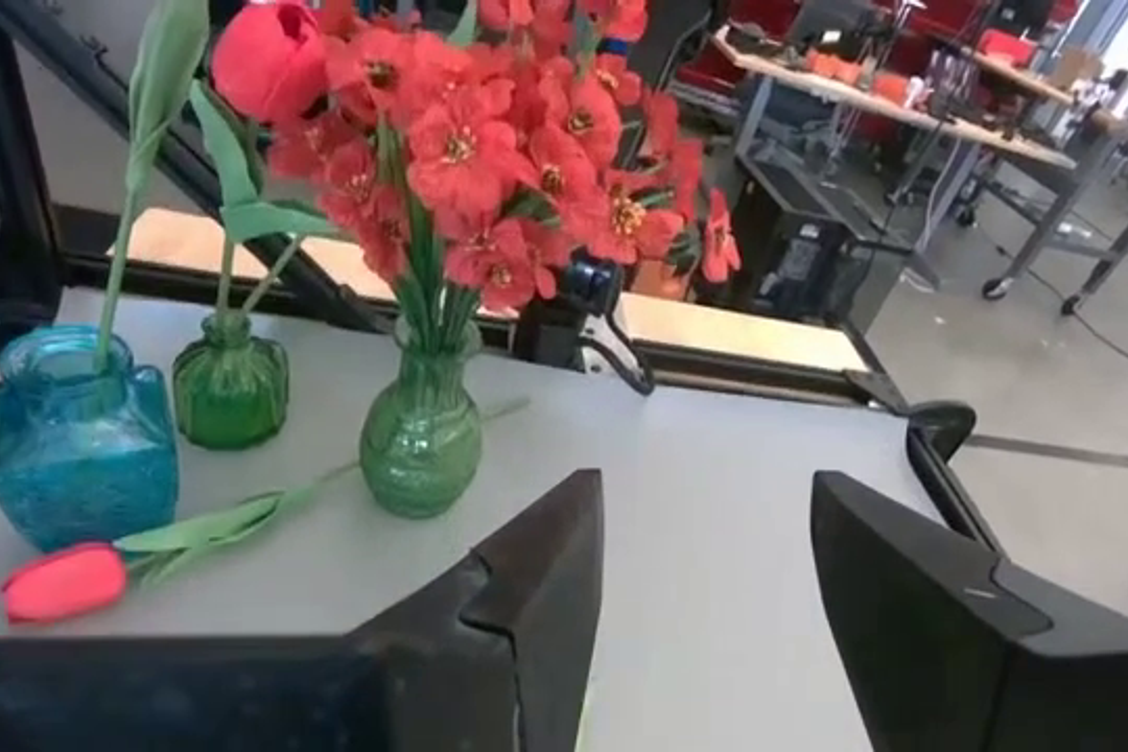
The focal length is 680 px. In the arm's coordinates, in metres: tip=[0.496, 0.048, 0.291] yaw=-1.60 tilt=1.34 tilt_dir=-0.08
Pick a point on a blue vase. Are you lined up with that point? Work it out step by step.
Blue vase: at (69, 452)
Where the gripper would land if it went straight down: below the image
Offset right in the image: about -0.235 m
Offset up in the image: about 0.149 m
Image right, in the arm's axes = (cos(yaw), sin(yaw)) = (cos(-1.60), sin(-1.60)) = (-0.029, -1.000)
Image up, in the arm's axes = (-sin(yaw), cos(yaw)) = (1.000, -0.029)
Move = offset right * image right + offset up * image up = -0.235 * (-0.029, -1.000) + 0.149 * (1.000, -0.029) = (0.156, 0.231) m
New position = tip + move = (0.496, 0.048) + (0.156, 0.231) = (0.652, 0.279) m
Distance to move = sqrt(0.156^2 + 0.231^2) = 0.279 m
Lined up (within 0.02 m)? 0.279 >= 0.02, so no
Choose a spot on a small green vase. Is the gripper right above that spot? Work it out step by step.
Small green vase: at (232, 387)
Where the gripper would land if it went straight down: below the image
Offset right in the image: about -0.223 m
Offset up in the image: about 0.261 m
Image right, in the arm's axes = (cos(yaw), sin(yaw)) = (cos(-1.60), sin(-1.60)) = (-0.029, -1.000)
Image up, in the arm's axes = (-sin(yaw), cos(yaw)) = (1.000, -0.029)
Move = offset right * image right + offset up * image up = -0.223 * (-0.029, -1.000) + 0.261 * (1.000, -0.029) = (0.267, 0.215) m
New position = tip + move = (0.496, 0.048) + (0.267, 0.215) = (0.763, 0.263) m
Distance to move = sqrt(0.267^2 + 0.215^2) = 0.343 m
Lined up (within 0.02 m)? 0.343 >= 0.02, so no
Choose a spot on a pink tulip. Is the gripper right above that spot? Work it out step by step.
Pink tulip: at (69, 581)
Where the gripper would land if it went straight down: below the image
Offset right in the image: about -0.233 m
Offset up in the image: about 0.126 m
Image right, in the arm's axes = (cos(yaw), sin(yaw)) = (cos(-1.60), sin(-1.60)) = (-0.029, -1.000)
Image up, in the arm's axes = (-sin(yaw), cos(yaw)) = (1.000, -0.029)
Move = offset right * image right + offset up * image up = -0.233 * (-0.029, -1.000) + 0.126 * (1.000, -0.029) = (0.133, 0.229) m
New position = tip + move = (0.496, 0.048) + (0.133, 0.229) = (0.629, 0.277) m
Distance to move = sqrt(0.133^2 + 0.229^2) = 0.265 m
Lined up (within 0.02 m)? 0.265 >= 0.02, so no
